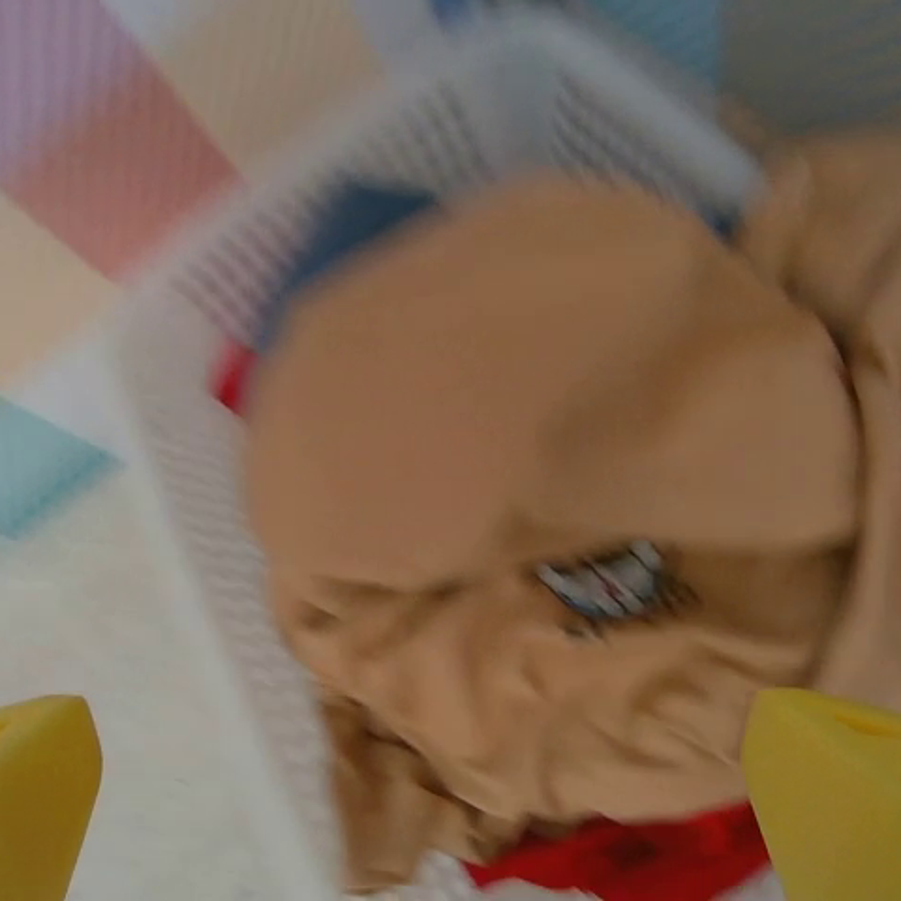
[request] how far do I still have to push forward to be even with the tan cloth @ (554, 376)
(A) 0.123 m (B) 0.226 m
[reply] A
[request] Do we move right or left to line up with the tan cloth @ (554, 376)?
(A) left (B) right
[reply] B
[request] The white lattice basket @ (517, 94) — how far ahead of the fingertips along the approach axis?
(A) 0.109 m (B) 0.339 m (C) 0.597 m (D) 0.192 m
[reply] B
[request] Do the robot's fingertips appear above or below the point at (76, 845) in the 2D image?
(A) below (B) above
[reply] B
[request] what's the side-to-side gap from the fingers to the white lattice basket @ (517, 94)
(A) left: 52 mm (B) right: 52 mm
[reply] B
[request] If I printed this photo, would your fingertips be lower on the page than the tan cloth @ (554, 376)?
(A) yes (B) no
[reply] A
